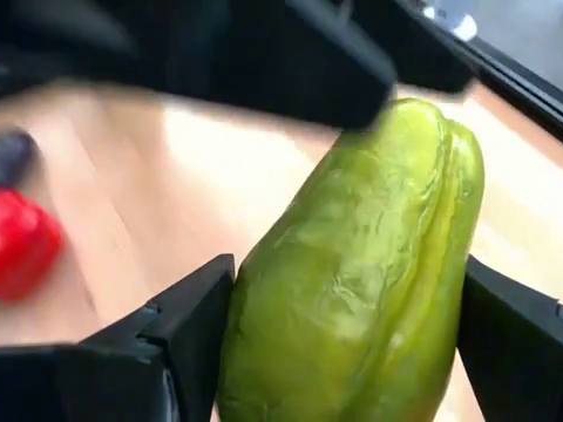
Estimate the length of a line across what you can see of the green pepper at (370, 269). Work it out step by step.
Real size ≈ 5.0 cm
Endpoints: (254, 248), (463, 286)
Apparent size = √((463 - 254)² + (286 - 248)²) = 212 px
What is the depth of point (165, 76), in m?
0.079
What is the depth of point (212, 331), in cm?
8.3
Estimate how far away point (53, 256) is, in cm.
32.1
